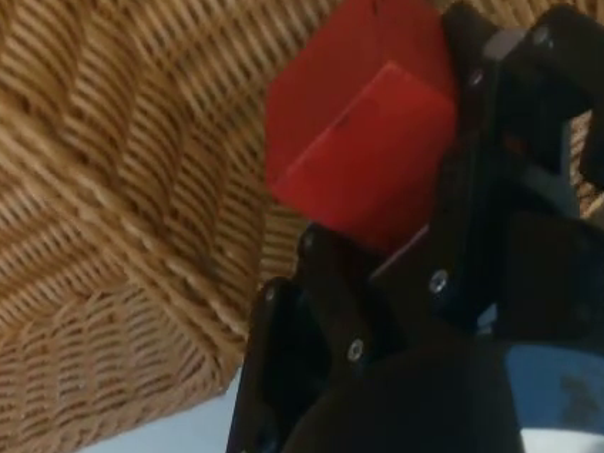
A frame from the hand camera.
Can you tell how far the basket at pixel (x=64, y=151) is from the camera? I need it in m. Reply in plain English. -> In camera coordinates, the basket at pixel (x=64, y=151) has a depth of 0.263 meters.
is the surface at (x=61, y=185) further away than 0.1 meters from cam -> yes
distance from camera to the surface at (x=165, y=80)? I need it in m. Reply in plain English. -> The surface at (x=165, y=80) sits 0.304 meters from the camera.
Tell me the distance from the camera to the surface at (x=111, y=60). I need it in m. Reply in plain English. -> The estimated depth of the surface at (x=111, y=60) from the camera is 0.286 meters.
If I'm looking through this camera, how far away is the surface at (x=37, y=420)? I need it in m. Reply in plain English. -> From the viewpoint of this photo, the surface at (x=37, y=420) is 0.396 meters away.
